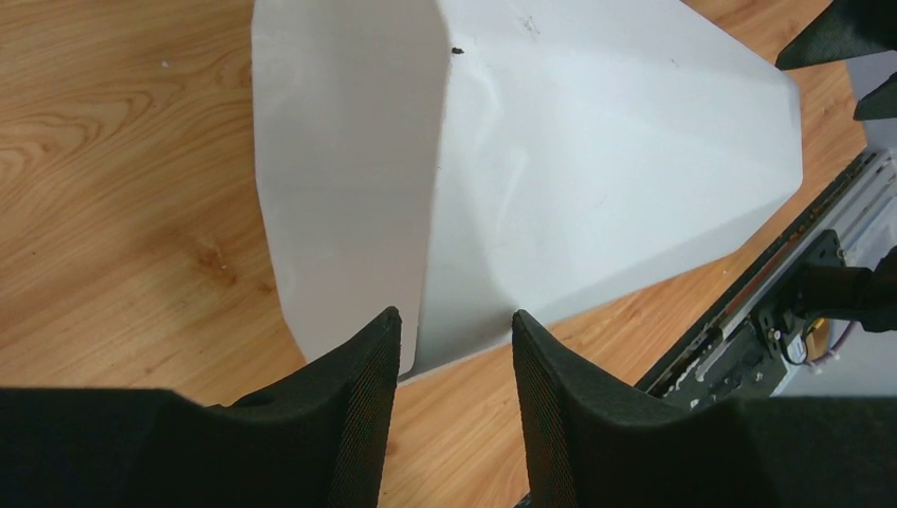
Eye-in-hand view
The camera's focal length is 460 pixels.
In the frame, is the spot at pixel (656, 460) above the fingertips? No.
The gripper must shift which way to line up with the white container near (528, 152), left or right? Right, I think.
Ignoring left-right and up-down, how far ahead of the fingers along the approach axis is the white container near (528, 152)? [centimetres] I'd say 3.9 centimetres.
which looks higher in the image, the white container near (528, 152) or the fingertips The white container near (528, 152) is higher in the image.
